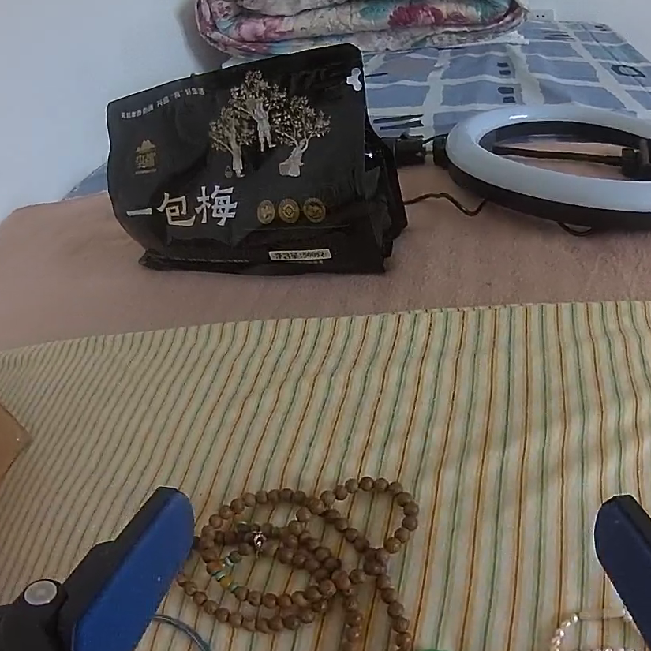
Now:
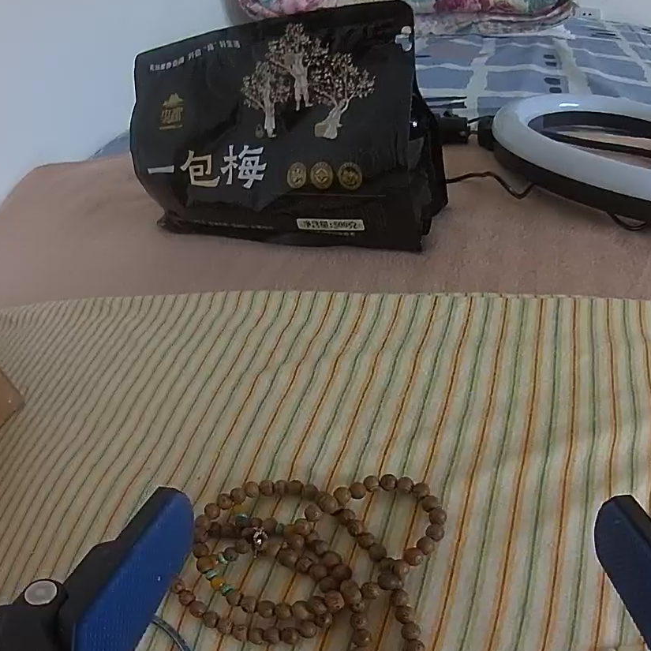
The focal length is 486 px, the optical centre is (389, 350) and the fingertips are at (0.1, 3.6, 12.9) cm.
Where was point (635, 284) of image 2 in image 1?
[584, 287]
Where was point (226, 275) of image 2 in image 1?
[209, 308]
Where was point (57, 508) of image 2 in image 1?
[73, 536]
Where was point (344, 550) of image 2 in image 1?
[333, 545]
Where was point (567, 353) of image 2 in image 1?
[521, 356]
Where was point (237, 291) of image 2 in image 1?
[220, 323]
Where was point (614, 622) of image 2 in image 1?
[575, 591]
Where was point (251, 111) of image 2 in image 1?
[219, 154]
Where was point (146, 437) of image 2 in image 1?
[149, 463]
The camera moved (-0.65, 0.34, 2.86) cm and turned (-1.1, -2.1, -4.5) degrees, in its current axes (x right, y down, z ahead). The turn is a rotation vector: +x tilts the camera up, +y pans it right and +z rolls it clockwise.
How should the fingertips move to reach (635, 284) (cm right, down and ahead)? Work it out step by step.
In image 1: (584, 287)
Lens distortion: too large to triangulate
Depth ≈ 25.7 cm
Right of the camera ≈ 14.4 cm
Down from the camera ≈ -3.9 cm
From the fingertips = (right, down, depth) - fingertips = (14.4, -3.9, 25.7) - (0.1, 3.6, 12.9) = (14.3, -7.5, 12.8) cm
Between the fingers? no
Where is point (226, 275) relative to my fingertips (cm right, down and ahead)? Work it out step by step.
In image 1: (209, 308)
Lens distortion: small
Corrected for the turn = (209, 308) rotated by (1.1, 2.1, 4.5) degrees = (233, 286)
Parallax in y = 286 - 275 = 11 px
Pixels from centre = 286 - 350 = -64 px
Depth = (focal length * move down - pixels from centre * move ahead) / parallax = (486 * 0.34 - (-64) * 2.86) / 11 = (165.24 - (-183.04)) / 11 = 348.28 / 11 = 31.7 cm
Right of the camera ≈ -11.1 cm
Down from the camera ≈ -5.1 cm
From the fingertips = (right, down, depth) - fingertips = (-11.1, -5.1, 31.7) - (0.1, 3.6, 12.9) = (-11.2, -8.7, 18.8) cm
Between the fingers? no
